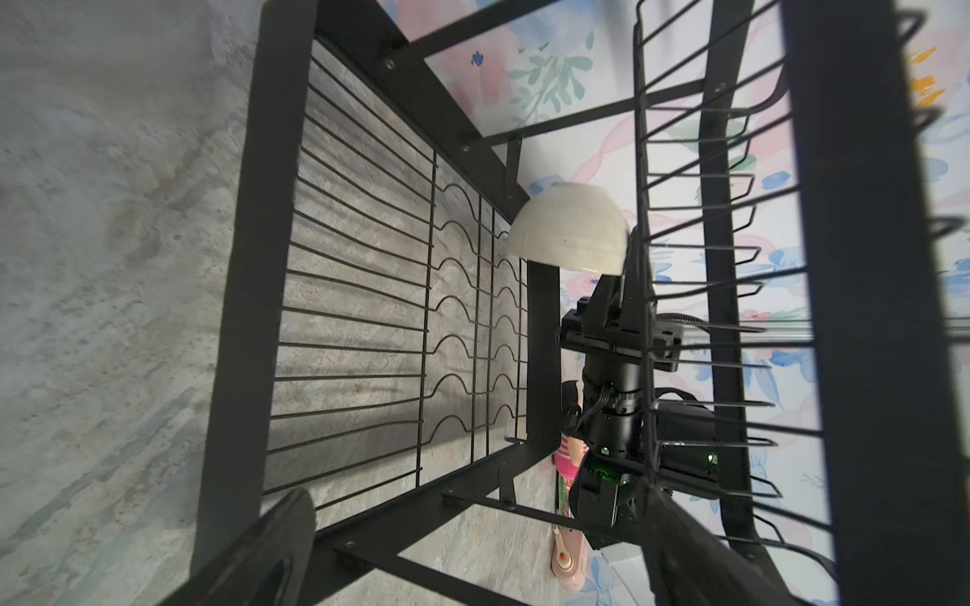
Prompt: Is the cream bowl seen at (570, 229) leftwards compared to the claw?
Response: No.

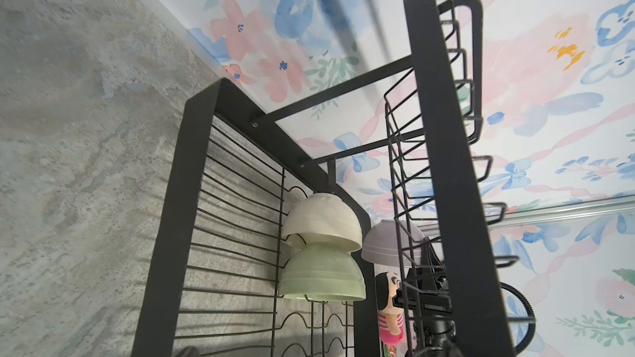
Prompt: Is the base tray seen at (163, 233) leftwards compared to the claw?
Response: Yes.

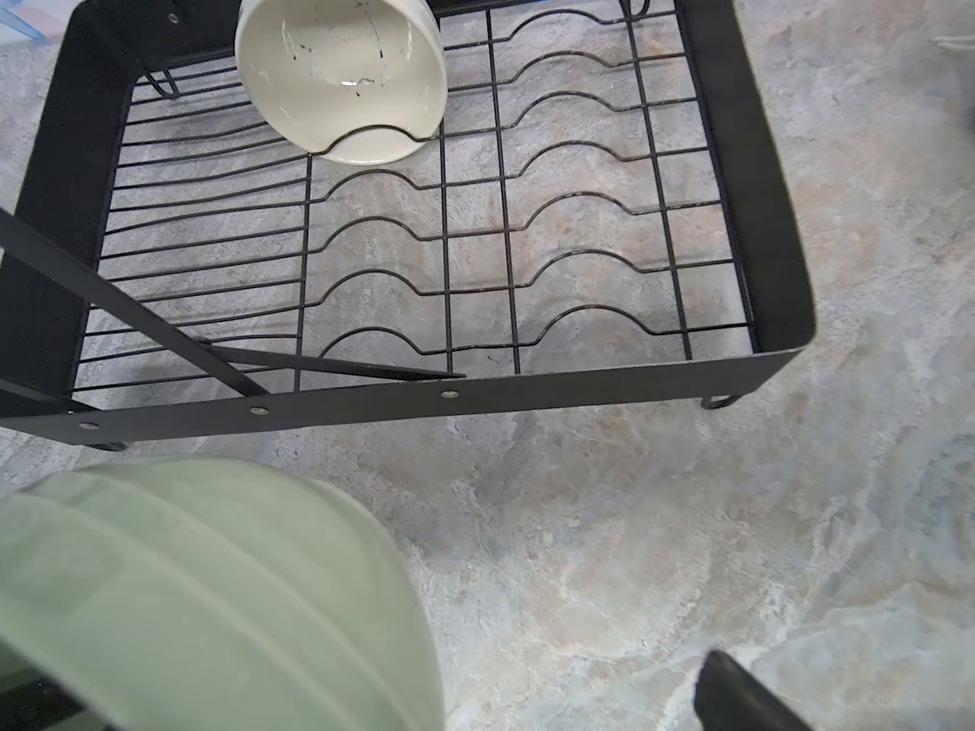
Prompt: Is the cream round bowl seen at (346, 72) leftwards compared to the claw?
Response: Yes.

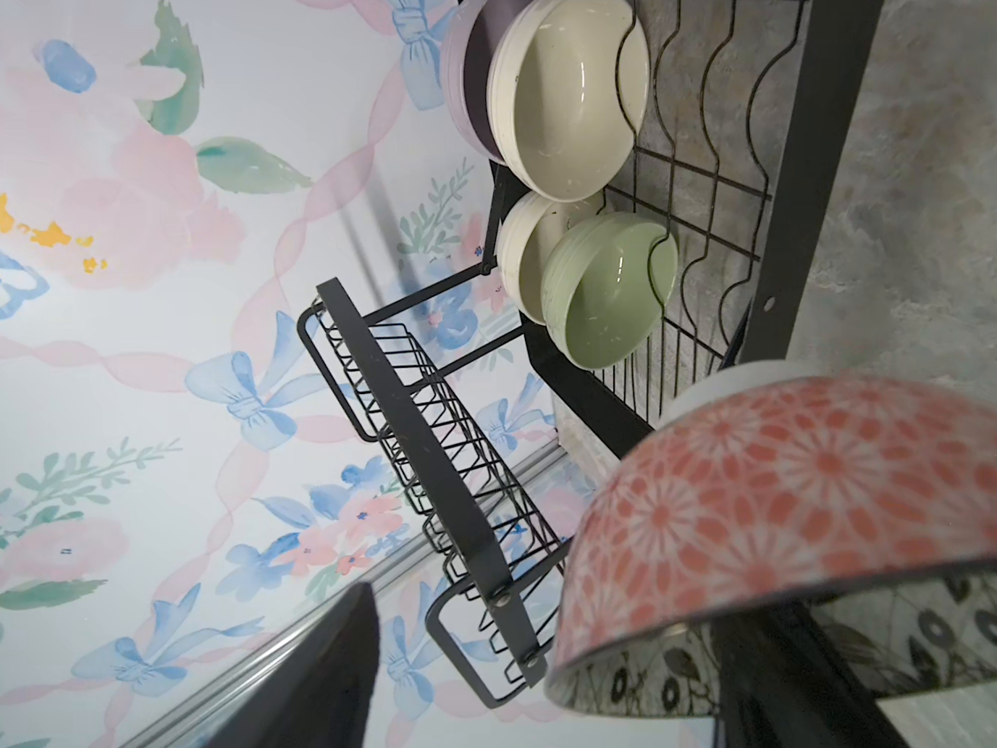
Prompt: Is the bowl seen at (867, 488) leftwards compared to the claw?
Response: No.

